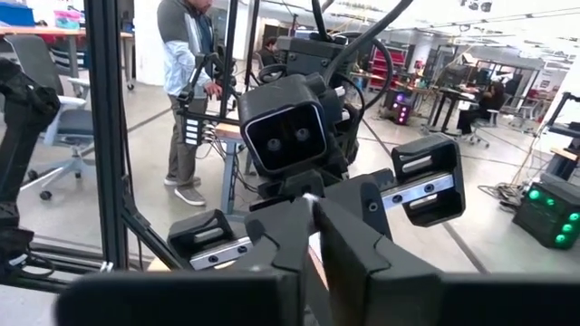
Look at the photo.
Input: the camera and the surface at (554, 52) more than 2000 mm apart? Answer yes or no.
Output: yes
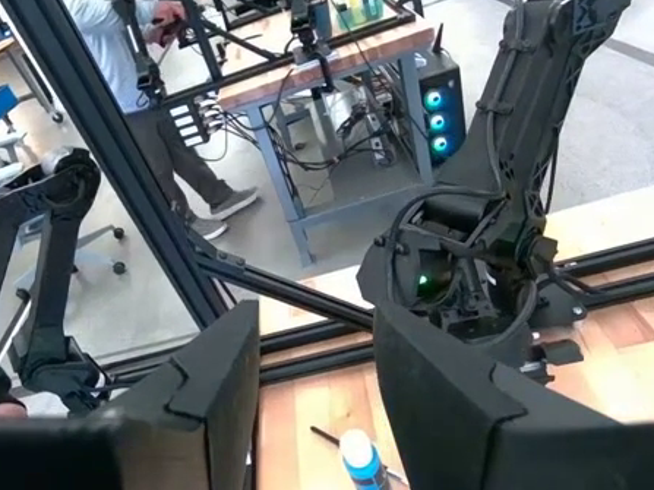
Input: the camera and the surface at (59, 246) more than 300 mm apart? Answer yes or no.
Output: yes
